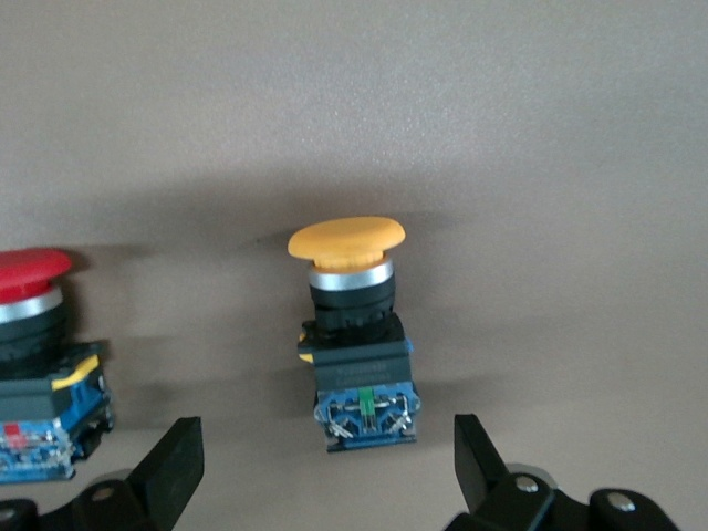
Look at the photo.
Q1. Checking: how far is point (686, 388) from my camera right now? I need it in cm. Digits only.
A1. 18.7

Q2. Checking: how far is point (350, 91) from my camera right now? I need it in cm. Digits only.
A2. 15.4

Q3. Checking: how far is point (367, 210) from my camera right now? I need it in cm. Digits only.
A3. 16.4

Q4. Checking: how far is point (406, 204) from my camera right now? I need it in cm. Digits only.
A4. 16.4

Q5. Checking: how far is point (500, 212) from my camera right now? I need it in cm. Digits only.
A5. 16.6

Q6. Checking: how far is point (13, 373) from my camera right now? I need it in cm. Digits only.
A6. 14.5

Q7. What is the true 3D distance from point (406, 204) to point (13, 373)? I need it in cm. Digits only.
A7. 15.0

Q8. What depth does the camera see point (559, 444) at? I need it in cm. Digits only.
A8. 19.0

